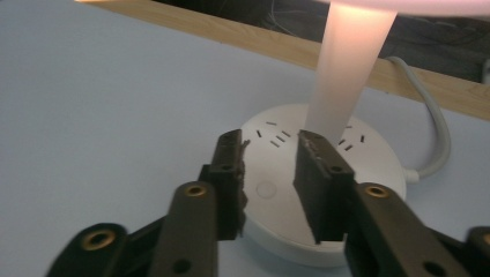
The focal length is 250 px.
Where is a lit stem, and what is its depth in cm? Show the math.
Pixel: (347, 75)
Edges: (318, 58), (366, 79)
Span in pixels = sqrt((366 - 318)**2 + (79 - 58)**2) = 52 px
Real span ~ 2.2 cm
Distance from the camera = focal length * real span / span in pixels = 250 * 2.2 / 52 = 10.6 cm
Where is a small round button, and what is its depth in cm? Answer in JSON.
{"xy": [266, 188], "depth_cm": 15.5}
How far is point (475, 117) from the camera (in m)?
0.249
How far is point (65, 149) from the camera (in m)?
0.211
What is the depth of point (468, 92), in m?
0.280
